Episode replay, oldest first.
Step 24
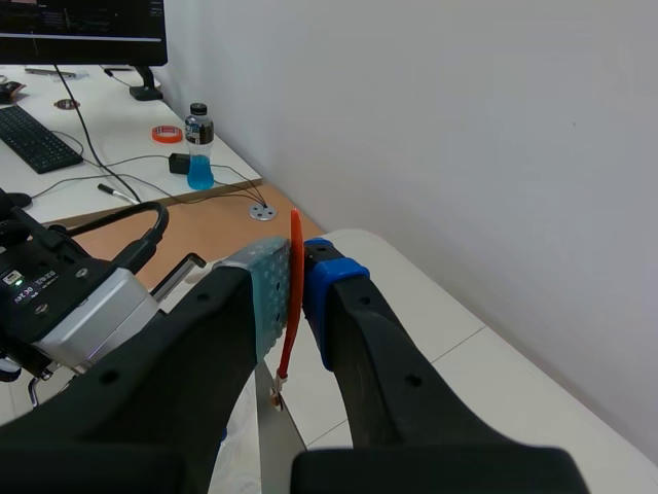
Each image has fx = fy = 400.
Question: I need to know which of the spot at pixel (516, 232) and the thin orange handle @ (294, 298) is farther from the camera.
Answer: It's the spot at pixel (516, 232).

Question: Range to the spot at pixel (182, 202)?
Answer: 105.2 cm, roughly.

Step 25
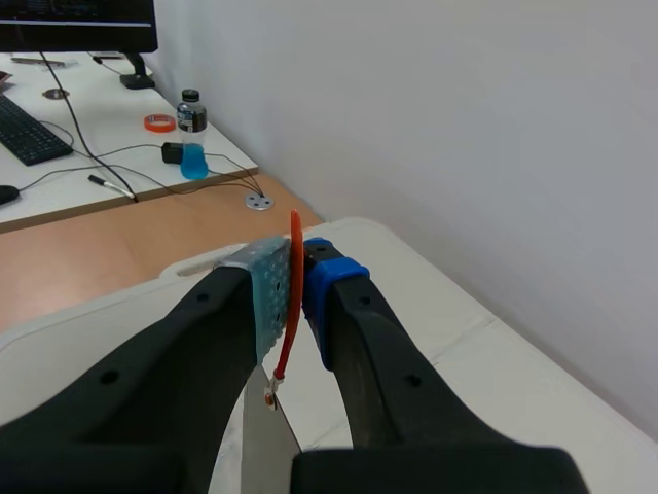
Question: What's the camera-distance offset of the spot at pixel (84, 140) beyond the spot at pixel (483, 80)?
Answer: It's 51.6 cm deeper.

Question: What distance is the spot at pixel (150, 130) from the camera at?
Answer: Close to 121.6 cm.

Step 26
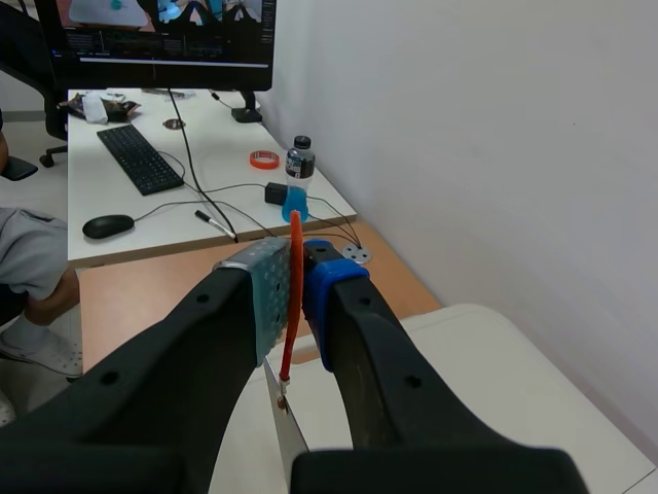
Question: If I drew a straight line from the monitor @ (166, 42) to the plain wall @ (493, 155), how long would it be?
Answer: I'd say 96.9 cm.

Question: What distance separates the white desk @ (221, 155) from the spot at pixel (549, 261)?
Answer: I get 99.9 cm.

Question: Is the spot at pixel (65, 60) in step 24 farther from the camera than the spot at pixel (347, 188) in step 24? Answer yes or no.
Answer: yes

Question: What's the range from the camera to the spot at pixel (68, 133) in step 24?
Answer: Its depth is about 120.2 cm.

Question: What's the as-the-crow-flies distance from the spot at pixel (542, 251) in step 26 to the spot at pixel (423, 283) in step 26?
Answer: ~33.3 cm

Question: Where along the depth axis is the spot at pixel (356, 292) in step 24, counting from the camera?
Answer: It's about 9.6 cm away.

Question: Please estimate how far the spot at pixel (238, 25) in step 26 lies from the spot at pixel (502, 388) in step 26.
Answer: Best guess: 117.5 cm.

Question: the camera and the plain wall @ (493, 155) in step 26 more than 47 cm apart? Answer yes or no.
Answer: yes

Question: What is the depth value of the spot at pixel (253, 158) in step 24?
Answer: Its depth is about 124.7 cm.

